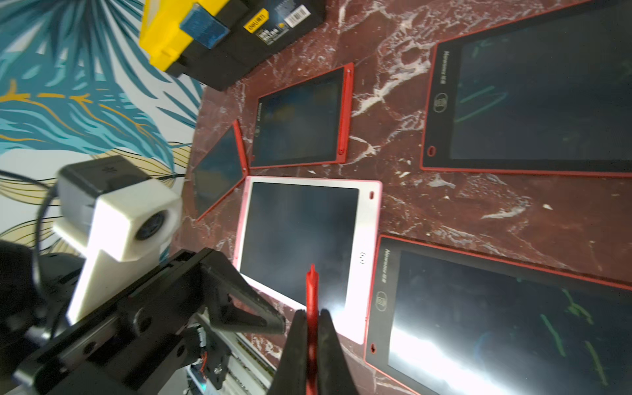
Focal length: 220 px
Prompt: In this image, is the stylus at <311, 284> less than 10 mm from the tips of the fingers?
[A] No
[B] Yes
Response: A

